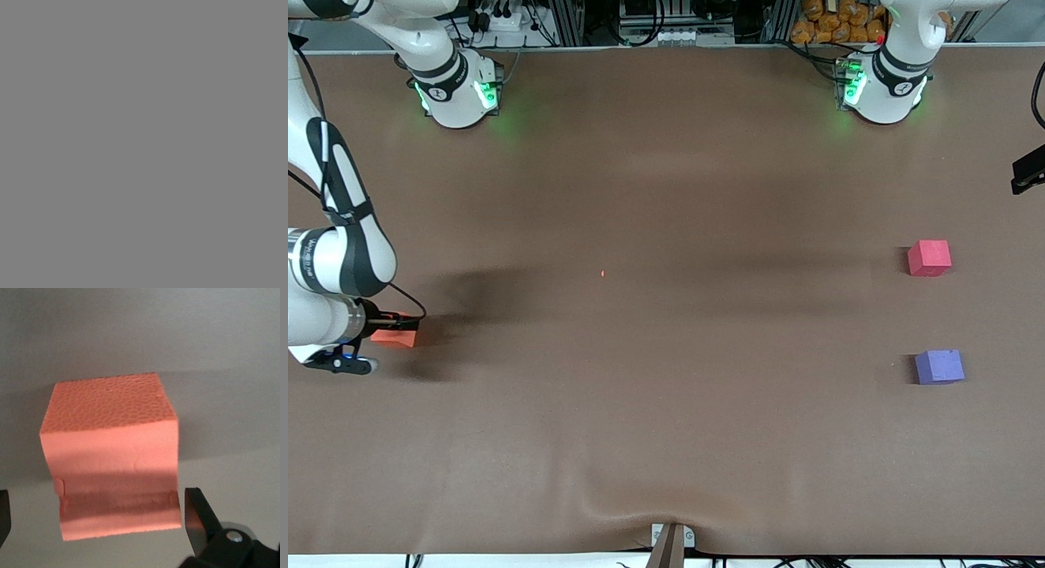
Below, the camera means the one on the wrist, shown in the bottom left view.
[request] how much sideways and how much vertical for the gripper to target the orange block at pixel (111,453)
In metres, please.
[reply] Move 0.01 m to the right and 0.03 m up.
